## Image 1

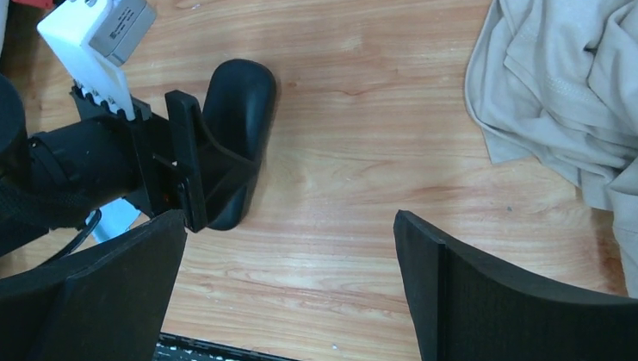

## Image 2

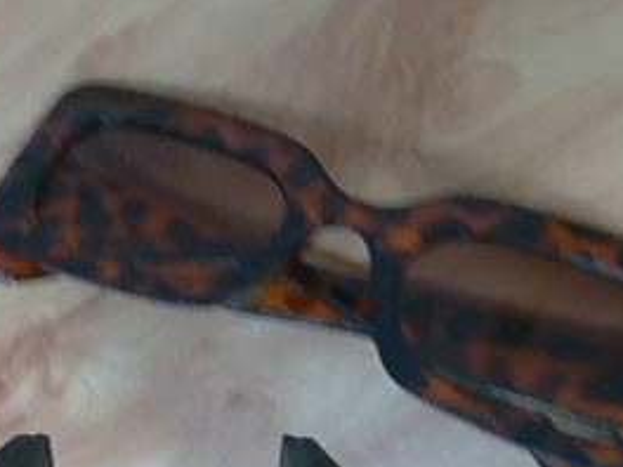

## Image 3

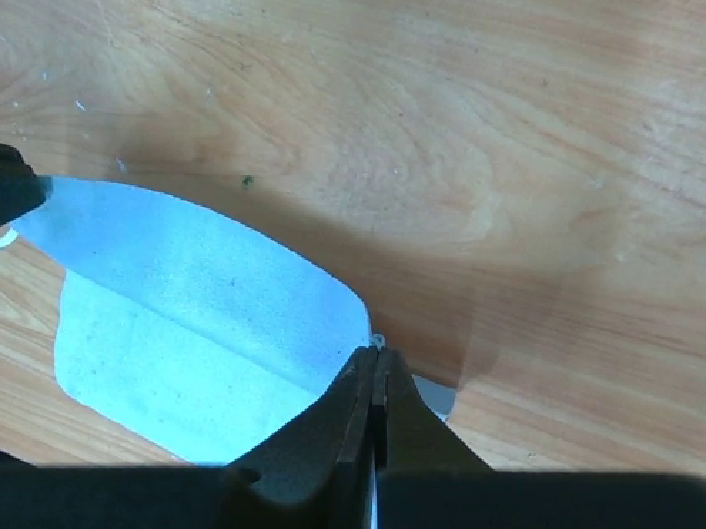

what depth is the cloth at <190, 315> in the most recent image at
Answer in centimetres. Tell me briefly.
Estimated at 19.6 cm.

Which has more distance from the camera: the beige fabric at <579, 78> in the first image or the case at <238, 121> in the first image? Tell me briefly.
I think the case.

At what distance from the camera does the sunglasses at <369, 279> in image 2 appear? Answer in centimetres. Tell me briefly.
It's 21.1 cm away.

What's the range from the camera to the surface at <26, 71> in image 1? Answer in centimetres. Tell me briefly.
46.3 cm from the camera.

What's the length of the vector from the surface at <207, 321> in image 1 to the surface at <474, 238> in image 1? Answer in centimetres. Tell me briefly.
I get 27.4 cm.

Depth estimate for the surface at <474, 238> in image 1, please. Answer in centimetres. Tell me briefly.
I'd say 30.3 cm.

